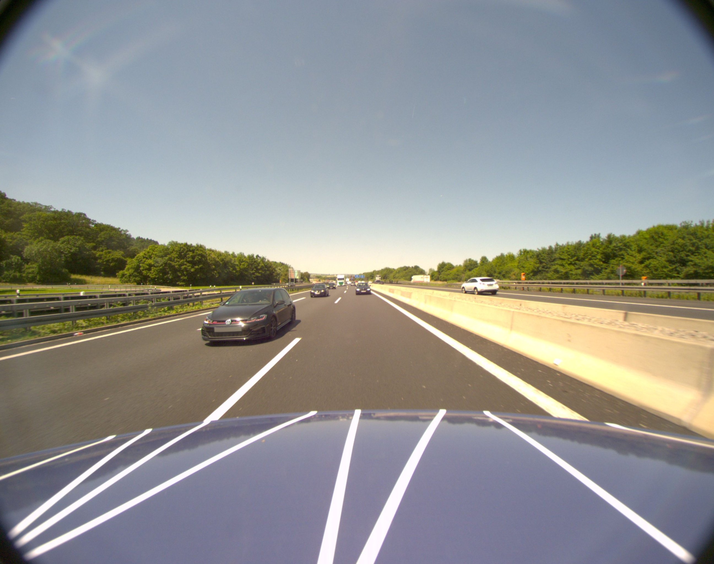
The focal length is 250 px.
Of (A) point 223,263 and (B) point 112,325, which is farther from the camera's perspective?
(A) point 223,263

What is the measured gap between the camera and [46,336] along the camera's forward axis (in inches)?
330

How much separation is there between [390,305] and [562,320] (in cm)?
1048

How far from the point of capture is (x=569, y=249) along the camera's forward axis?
203ft

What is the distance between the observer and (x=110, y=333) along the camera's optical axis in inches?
372

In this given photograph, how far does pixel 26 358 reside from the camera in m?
6.34

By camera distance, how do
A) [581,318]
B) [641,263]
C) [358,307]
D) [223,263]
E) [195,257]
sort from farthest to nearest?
[223,263] > [195,257] > [641,263] > [358,307] > [581,318]

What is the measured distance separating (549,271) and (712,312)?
2611 inches

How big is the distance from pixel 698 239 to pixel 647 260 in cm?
665

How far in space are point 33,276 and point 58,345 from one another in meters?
114

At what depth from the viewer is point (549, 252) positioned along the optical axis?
67518 mm

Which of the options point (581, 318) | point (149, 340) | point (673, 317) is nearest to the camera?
point (581, 318)

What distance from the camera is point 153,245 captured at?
75.0m

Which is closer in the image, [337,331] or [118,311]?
[337,331]

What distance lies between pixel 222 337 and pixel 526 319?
790 centimetres

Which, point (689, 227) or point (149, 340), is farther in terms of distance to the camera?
point (689, 227)

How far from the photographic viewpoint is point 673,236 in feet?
148

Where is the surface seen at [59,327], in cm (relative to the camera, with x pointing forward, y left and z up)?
(932, 1109, -159)

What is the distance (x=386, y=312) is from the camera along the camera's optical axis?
12.8 meters

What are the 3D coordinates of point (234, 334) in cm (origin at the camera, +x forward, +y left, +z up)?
(614, 304, -121)

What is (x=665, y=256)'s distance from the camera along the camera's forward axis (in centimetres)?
4482

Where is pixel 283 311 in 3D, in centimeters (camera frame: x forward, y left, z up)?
(802, 240, -85)

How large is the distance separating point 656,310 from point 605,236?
63.0 metres
